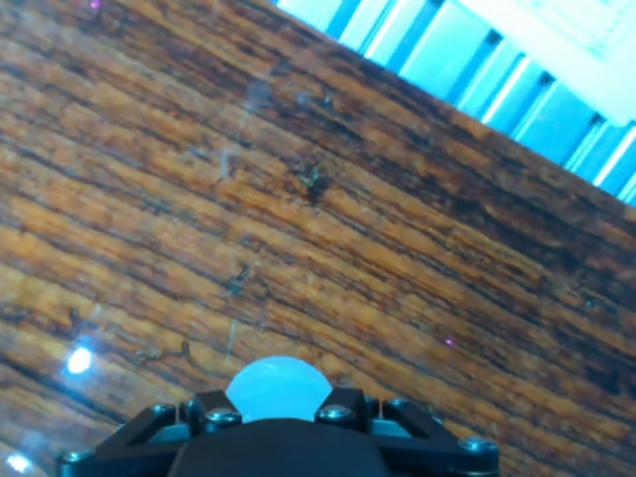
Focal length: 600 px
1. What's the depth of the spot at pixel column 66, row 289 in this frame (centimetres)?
36.6 centimetres
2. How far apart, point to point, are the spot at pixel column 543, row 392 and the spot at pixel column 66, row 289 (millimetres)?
315 millimetres
